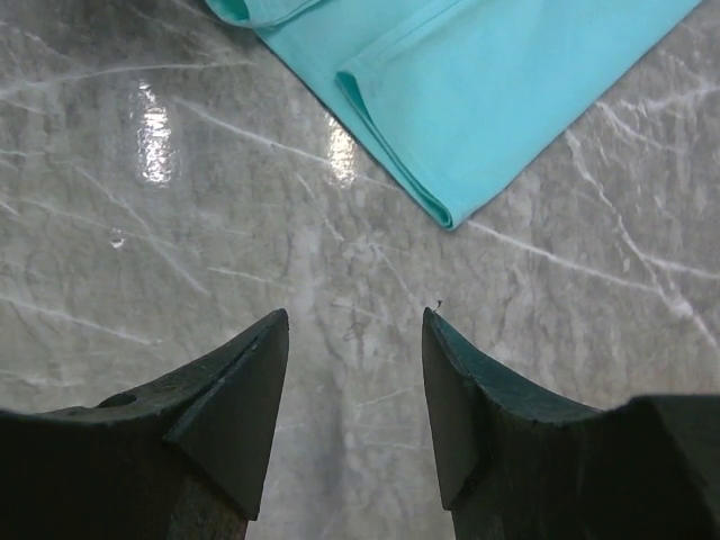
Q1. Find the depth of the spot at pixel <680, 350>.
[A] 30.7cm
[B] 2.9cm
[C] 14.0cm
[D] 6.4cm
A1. A

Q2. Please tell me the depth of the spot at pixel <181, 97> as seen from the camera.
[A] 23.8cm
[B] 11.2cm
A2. A

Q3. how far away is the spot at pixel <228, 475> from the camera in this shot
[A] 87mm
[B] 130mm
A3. A

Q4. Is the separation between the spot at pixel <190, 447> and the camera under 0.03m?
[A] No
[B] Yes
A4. A

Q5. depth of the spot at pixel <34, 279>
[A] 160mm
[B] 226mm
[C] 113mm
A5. B

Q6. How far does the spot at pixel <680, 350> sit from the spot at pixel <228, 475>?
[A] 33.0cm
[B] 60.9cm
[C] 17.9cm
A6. A

